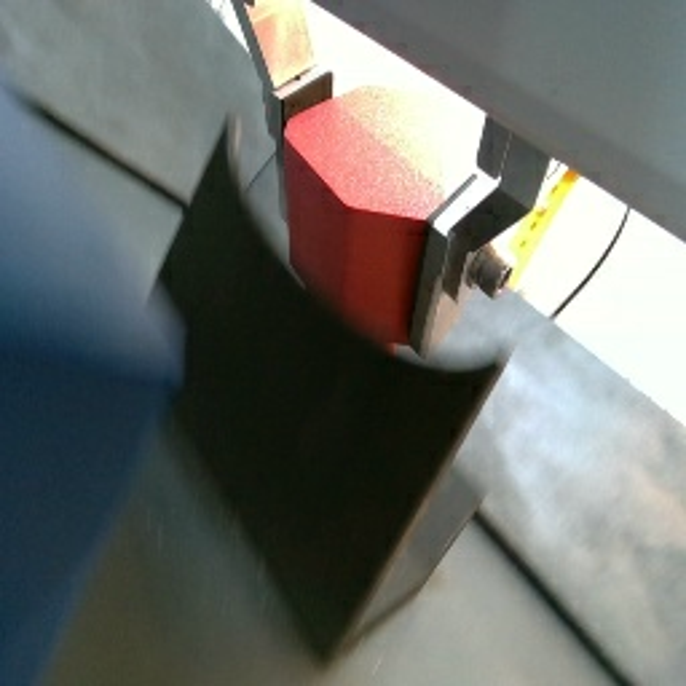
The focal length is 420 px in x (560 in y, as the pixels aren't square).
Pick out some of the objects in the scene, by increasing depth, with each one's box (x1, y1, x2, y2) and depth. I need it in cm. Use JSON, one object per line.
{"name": "black curved holder", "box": [161, 134, 501, 657], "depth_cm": 11.6}
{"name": "blue object", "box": [0, 88, 182, 686], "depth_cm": 13.9}

